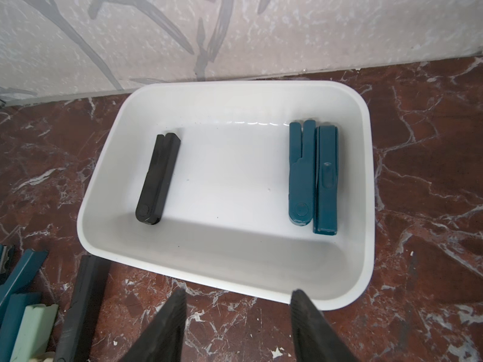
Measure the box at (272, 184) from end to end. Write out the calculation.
Physical size ≈ 35.5 cm
Endpoints: (101, 153), (374, 204)
Size in the image = √((374 - 101)² + (204 - 153)²) = 278 px
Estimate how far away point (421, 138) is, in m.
0.285
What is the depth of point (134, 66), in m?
0.422
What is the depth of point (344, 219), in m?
0.250
